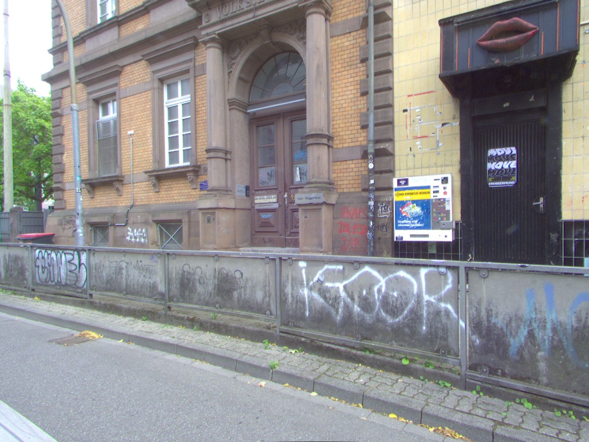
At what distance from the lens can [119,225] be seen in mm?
10446

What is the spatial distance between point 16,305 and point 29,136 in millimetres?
23610

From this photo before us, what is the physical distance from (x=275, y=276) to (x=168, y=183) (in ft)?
21.0

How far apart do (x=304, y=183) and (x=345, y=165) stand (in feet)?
4.59

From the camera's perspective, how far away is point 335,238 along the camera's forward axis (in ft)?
22.4

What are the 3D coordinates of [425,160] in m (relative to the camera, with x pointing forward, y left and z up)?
(6.19, -2.28, 1.00)

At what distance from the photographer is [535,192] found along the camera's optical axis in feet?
17.9

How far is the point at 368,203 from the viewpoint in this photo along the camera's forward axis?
21.5 feet

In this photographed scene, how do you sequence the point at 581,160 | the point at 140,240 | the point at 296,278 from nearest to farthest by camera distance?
the point at 296,278 → the point at 581,160 → the point at 140,240

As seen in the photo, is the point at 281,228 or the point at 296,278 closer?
the point at 296,278

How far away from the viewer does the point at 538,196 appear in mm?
5411

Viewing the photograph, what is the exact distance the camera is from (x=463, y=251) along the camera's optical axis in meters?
5.77

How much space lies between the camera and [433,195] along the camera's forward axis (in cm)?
563

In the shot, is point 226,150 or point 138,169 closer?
point 226,150

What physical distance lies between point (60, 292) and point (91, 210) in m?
4.89

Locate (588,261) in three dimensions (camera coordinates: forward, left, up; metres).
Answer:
(4.85, -4.14, -0.55)

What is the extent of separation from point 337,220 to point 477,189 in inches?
97.4

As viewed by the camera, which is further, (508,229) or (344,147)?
(344,147)

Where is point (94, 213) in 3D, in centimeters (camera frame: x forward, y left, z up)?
(1119, 597, 20)

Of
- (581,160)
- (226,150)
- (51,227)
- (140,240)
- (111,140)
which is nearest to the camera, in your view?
(581,160)

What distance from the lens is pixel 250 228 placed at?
28.9 feet

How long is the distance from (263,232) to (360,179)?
2.91 meters

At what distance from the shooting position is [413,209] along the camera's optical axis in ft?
19.0
